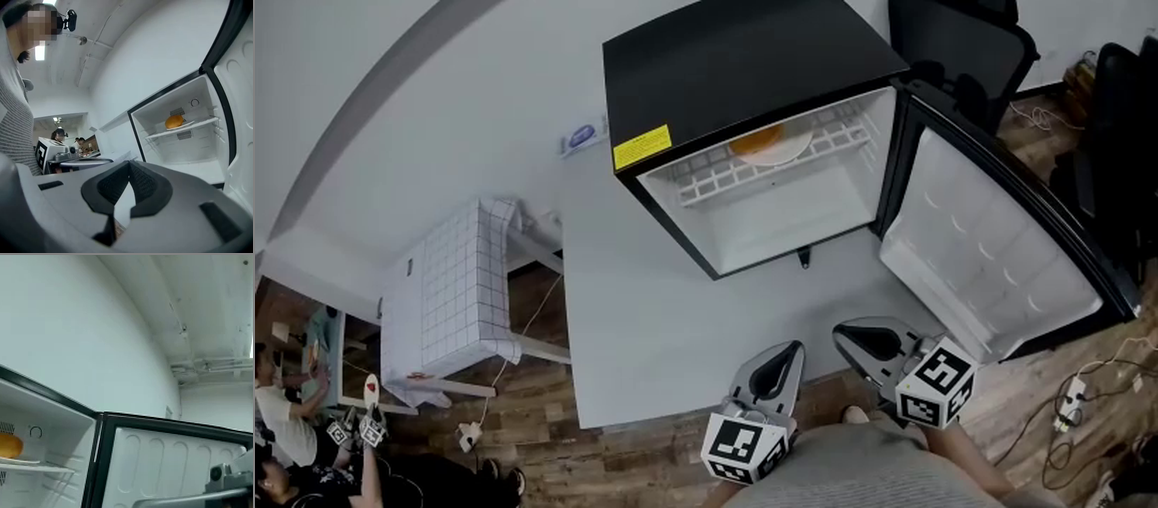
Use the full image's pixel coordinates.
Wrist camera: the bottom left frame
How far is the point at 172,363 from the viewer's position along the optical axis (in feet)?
10.647

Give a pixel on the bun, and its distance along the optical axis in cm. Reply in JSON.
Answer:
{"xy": [3, 445], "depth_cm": 27.6}

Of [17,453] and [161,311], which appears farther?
[161,311]

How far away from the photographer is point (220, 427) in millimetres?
384

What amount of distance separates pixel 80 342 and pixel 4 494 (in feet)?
3.833

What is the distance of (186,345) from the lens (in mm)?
2731

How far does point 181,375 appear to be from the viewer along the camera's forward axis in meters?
3.518

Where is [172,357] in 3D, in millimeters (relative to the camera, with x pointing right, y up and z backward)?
(848, 457, -3111)

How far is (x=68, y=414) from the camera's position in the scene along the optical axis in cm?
38.2

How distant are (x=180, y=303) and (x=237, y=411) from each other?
2.249 meters

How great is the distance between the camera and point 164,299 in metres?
2.161

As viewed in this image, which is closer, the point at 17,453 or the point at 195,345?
the point at 17,453

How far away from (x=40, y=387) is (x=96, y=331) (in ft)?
4.186

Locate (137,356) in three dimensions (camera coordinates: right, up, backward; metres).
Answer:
(0.141, 0.316, -2.136)

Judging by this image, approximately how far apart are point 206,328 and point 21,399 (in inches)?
114.60

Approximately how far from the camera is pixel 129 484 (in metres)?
0.339

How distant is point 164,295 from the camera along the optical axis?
6.610 ft

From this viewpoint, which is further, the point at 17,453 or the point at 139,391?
the point at 139,391
